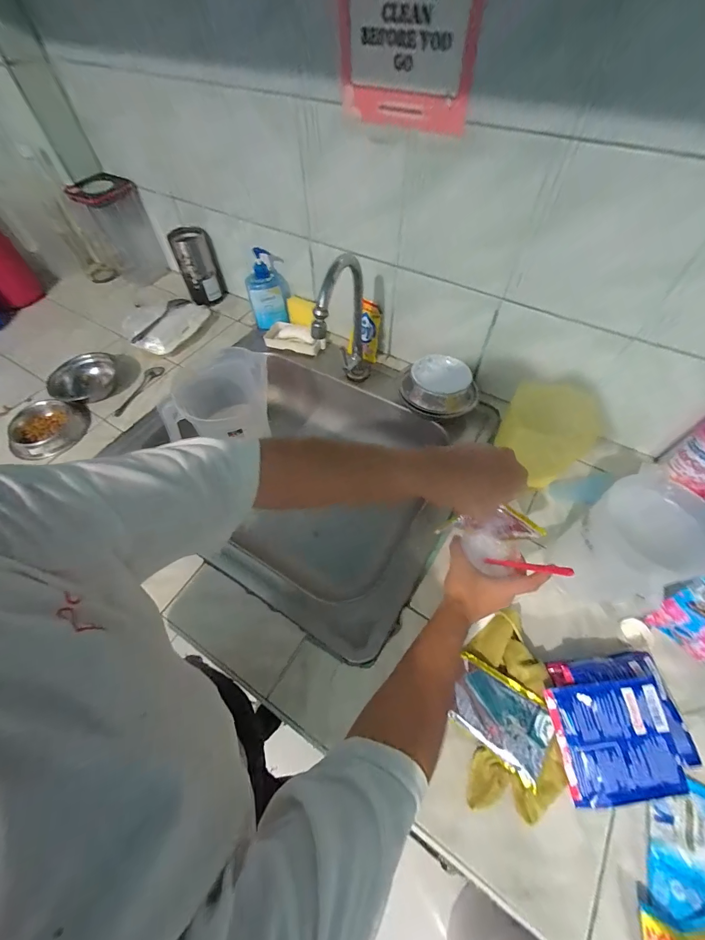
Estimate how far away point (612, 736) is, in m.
0.38
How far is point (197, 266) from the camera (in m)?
0.83
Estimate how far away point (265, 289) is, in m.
0.77
